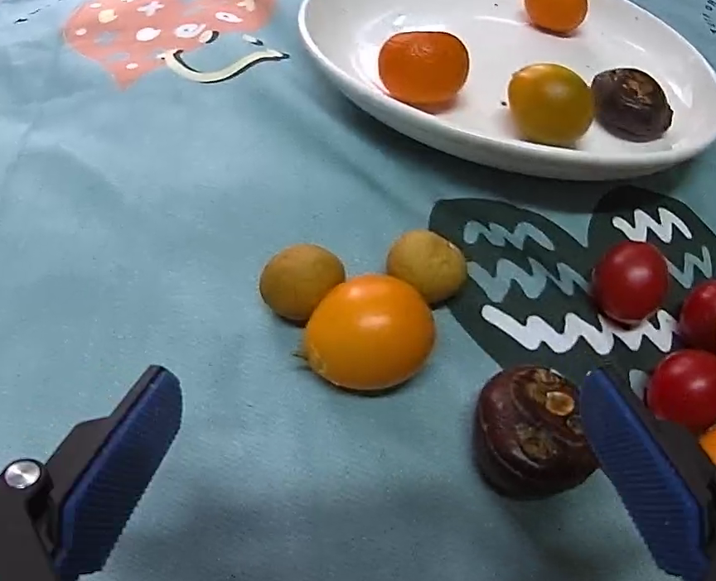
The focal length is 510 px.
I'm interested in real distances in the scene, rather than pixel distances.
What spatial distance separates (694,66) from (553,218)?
0.568 feet

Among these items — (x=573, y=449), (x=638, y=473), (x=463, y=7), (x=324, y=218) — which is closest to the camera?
(x=638, y=473)

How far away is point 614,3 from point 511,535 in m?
0.359

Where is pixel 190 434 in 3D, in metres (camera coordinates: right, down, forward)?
(-0.052, 0.046, 0.149)

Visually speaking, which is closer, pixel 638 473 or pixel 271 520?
pixel 638 473

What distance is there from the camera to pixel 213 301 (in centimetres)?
17.7

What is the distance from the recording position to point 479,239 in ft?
0.621

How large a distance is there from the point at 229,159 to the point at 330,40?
10.1 centimetres

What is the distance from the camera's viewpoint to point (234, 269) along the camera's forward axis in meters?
0.186

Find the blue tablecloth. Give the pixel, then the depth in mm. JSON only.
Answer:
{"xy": [65, 215], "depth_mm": 196}

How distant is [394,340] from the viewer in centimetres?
14.6

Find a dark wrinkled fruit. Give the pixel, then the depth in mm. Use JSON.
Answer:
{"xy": [533, 432], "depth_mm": 130}

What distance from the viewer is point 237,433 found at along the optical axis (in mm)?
151

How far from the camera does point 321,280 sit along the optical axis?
0.162 m

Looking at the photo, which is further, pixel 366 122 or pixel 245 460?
pixel 366 122

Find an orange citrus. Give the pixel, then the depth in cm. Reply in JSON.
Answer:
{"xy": [370, 330], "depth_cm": 14.5}

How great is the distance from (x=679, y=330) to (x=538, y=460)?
0.096 metres

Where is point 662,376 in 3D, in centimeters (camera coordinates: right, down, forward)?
(9.8, 3.1, 14.4)

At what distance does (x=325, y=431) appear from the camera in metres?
0.152

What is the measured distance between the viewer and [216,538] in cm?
13.1
